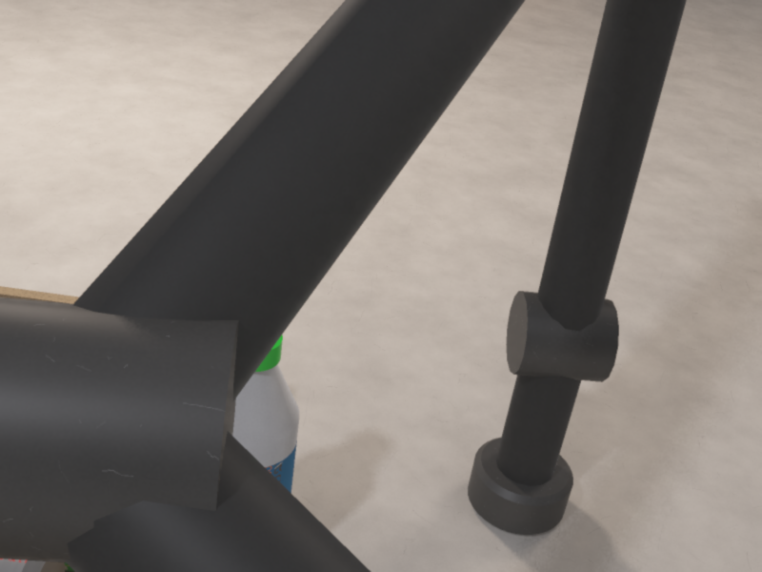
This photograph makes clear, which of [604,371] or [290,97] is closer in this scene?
[290,97]

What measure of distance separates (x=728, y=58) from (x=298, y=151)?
1679 millimetres

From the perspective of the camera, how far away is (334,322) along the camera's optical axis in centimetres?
85.7

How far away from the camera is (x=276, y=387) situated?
53.3 cm

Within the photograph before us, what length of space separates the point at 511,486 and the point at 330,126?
46.8 cm

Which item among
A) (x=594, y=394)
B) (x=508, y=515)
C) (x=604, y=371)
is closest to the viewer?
(x=604, y=371)

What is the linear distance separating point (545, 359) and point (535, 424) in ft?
0.190

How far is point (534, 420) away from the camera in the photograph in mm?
631

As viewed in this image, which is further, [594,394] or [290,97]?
[594,394]

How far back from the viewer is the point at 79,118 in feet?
3.782

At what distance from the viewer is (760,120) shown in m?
1.470

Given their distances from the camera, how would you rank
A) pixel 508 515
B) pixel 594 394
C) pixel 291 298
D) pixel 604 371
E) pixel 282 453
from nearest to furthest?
pixel 291 298 → pixel 282 453 → pixel 604 371 → pixel 508 515 → pixel 594 394

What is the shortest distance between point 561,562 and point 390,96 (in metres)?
0.483

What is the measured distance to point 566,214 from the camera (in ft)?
1.861

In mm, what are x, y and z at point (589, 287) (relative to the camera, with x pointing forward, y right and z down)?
(579, 124, 1)

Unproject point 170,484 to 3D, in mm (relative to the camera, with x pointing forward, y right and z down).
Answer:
(181, -39, 37)

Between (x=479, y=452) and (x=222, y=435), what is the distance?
0.519 meters

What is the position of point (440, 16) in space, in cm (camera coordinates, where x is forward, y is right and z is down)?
(25.8, 1.6, -7.1)

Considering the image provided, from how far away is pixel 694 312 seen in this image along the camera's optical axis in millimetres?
956

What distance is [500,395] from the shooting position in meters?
0.799

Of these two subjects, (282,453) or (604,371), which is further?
(604,371)

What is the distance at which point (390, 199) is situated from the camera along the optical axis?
107.8cm

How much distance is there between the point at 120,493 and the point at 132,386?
2.0 centimetres
